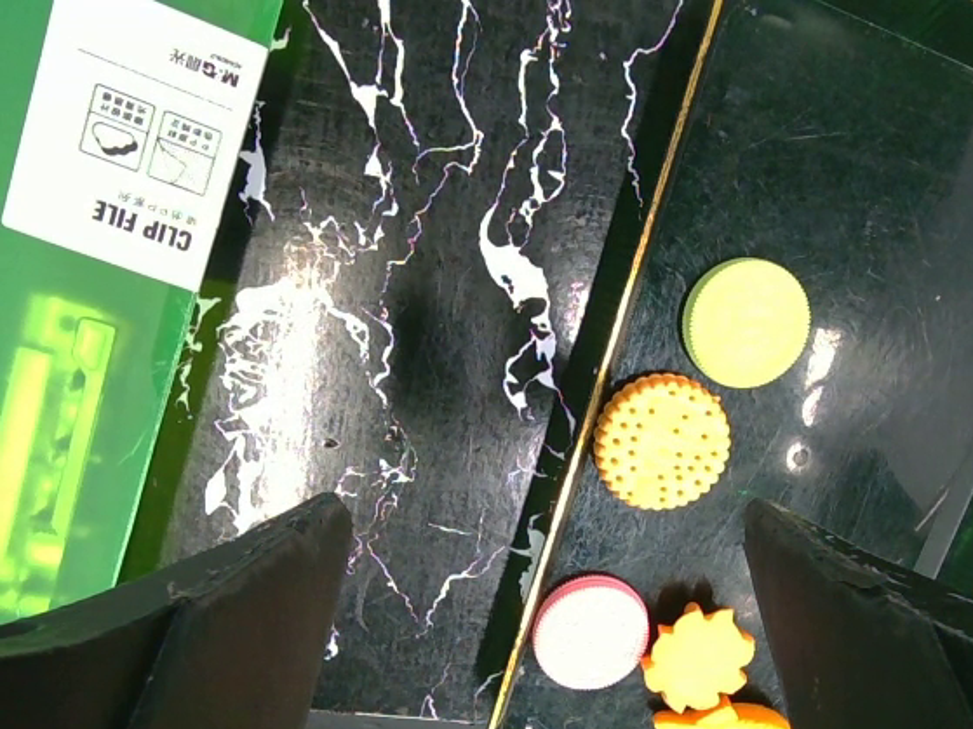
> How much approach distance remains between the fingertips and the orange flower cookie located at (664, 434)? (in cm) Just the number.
6.7
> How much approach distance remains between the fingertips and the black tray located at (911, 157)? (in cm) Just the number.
14.4
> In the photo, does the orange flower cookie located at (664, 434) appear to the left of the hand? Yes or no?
no
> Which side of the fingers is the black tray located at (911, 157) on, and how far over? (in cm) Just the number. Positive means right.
12.5
